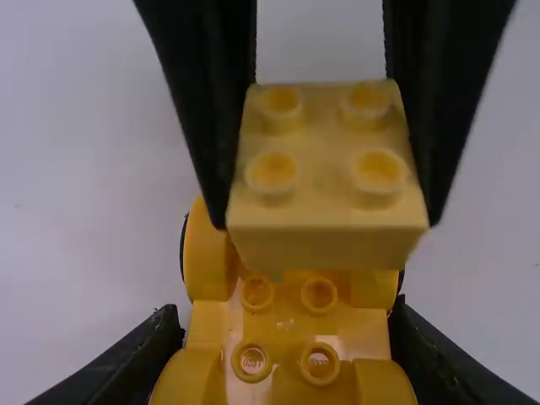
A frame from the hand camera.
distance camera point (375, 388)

2.7 inches.

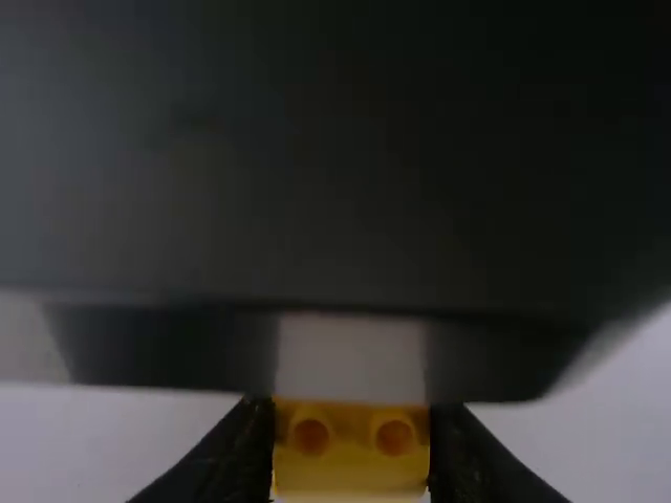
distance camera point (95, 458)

5.5 inches.

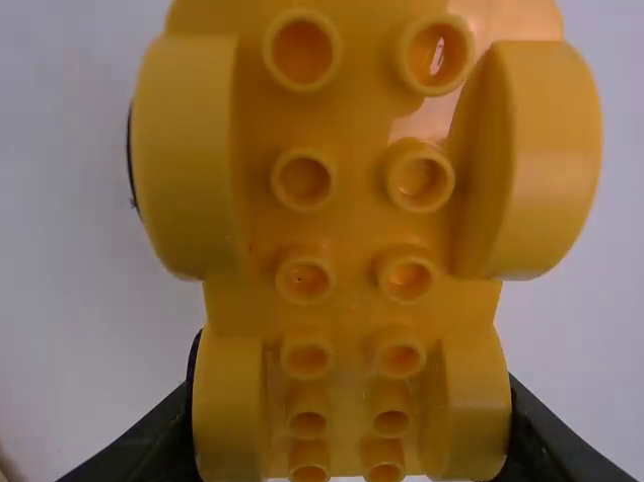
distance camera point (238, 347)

2.7 inches.

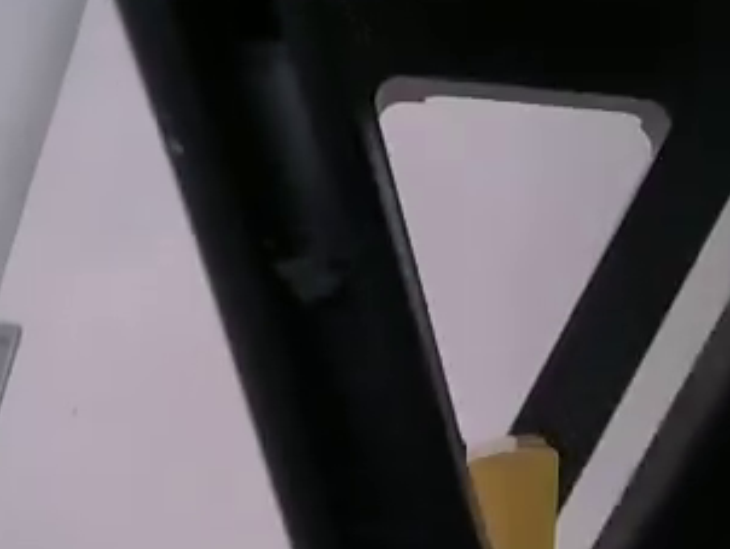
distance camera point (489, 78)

4.4 inches.

